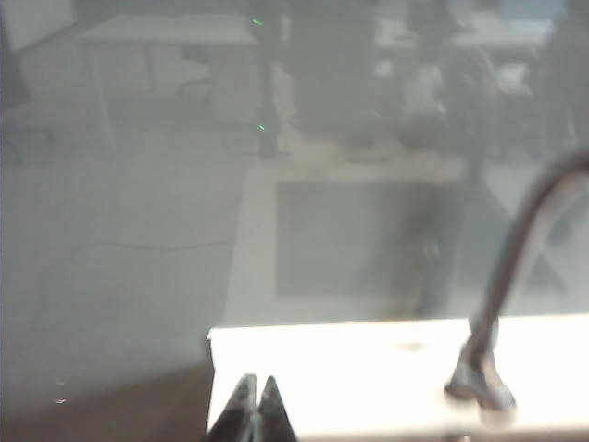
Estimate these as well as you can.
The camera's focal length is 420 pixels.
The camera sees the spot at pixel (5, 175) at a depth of 0.431 m.
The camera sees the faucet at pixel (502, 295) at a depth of 0.439 m.
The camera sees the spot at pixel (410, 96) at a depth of 0.399 m.
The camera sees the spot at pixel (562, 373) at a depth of 0.584 m.
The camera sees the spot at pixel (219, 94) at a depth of 0.390 m.
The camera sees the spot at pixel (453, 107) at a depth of 0.407 m.
